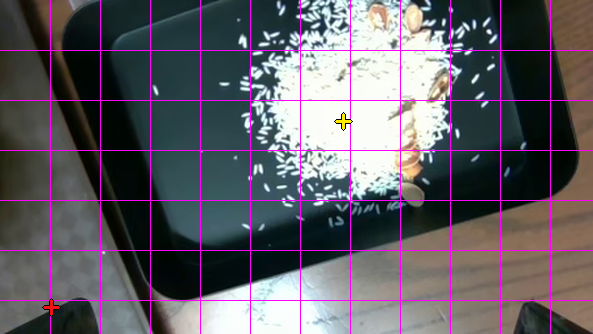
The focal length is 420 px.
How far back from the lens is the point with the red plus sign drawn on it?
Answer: 12.2 inches
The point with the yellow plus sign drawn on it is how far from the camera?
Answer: 11.2 inches
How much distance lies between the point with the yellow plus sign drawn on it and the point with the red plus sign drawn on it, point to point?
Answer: 9.9 inches
